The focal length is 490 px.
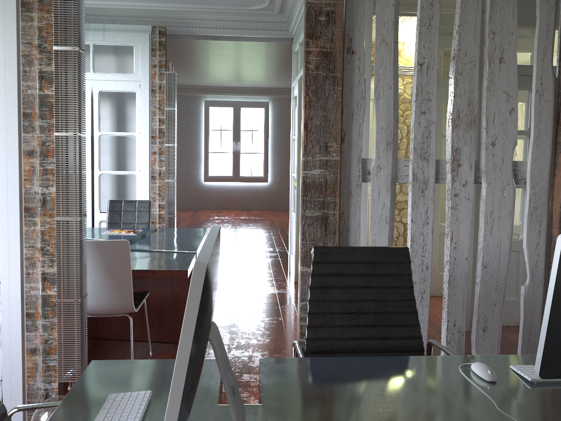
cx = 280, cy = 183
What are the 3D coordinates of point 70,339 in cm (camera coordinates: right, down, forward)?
(-102, 75, 235)

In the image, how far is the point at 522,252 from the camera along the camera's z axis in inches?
159

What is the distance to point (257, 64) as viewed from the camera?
872 centimetres

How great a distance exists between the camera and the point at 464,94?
93.3 inches

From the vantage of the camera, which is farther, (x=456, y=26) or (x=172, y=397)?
(x=456, y=26)

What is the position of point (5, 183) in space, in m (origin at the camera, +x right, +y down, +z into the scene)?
(-1.31, 0.00, 2.30)

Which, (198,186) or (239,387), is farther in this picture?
(198,186)

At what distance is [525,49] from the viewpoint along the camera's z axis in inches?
189

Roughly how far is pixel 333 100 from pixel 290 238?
3.66 metres

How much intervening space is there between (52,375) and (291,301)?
8.48 ft

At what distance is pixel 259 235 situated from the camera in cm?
834

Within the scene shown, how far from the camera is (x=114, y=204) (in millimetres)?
4861

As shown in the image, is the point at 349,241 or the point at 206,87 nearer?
the point at 349,241

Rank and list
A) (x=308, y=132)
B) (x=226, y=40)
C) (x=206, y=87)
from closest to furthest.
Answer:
(x=308, y=132) → (x=226, y=40) → (x=206, y=87)

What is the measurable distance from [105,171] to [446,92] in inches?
146

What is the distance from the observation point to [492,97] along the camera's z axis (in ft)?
7.82

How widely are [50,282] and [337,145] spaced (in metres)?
1.52

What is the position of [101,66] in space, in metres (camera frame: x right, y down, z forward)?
(-2.09, -1.37, 5.65)

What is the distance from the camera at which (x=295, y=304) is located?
455cm

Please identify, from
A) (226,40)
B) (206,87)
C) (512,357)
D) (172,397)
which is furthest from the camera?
(206,87)

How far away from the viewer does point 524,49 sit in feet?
15.8

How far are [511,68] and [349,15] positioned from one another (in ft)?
2.78

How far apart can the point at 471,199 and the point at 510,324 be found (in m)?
2.22
